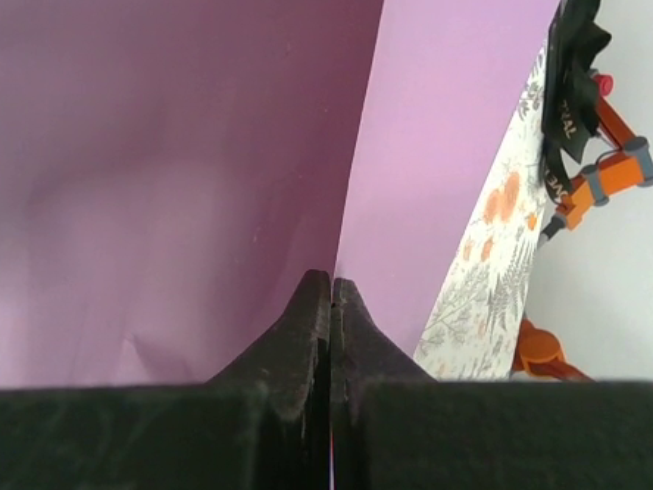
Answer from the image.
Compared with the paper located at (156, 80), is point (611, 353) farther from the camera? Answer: Yes.
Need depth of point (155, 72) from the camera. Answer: 167mm.
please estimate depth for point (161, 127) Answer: 174mm.
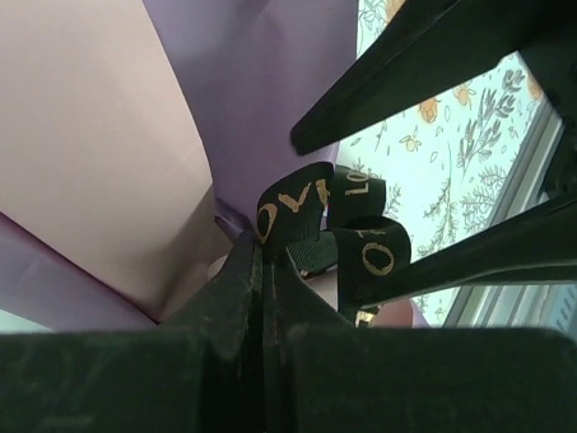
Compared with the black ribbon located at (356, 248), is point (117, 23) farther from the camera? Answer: No.
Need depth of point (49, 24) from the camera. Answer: 85mm.
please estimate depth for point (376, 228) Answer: 158mm.
